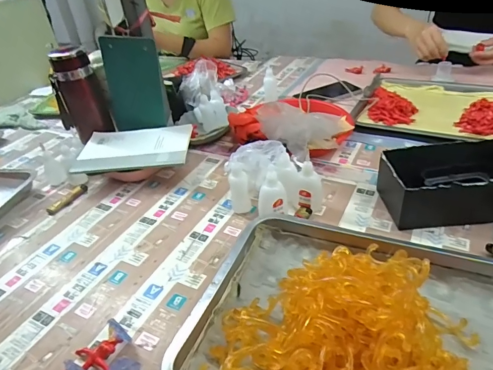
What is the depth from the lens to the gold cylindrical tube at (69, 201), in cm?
67.2
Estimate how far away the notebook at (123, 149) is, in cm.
68.1
